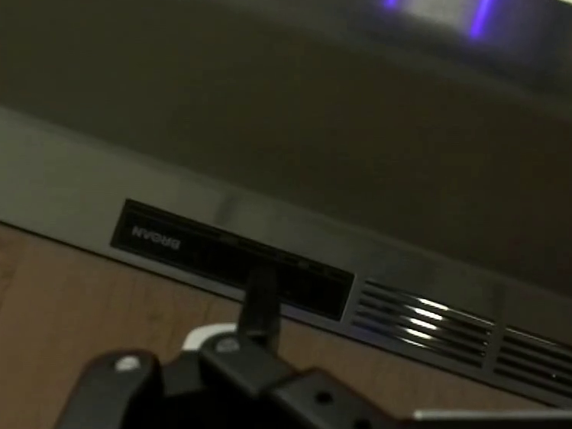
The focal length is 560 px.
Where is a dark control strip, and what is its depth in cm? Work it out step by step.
Position in the image: (203, 248)
Opposite edges: (117, 222), (346, 298)
Apparent span = √((346 − 117)² + (298 − 222)²) = 241 px
Physical span ≈ 14.5 cm
Distance from the camera = focal length × physical span ÷ apparent span = 560 × 14.5 ÷ 241 = 33.7 cm
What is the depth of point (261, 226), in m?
0.341
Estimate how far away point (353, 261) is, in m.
0.343
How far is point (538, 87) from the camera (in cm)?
22.5
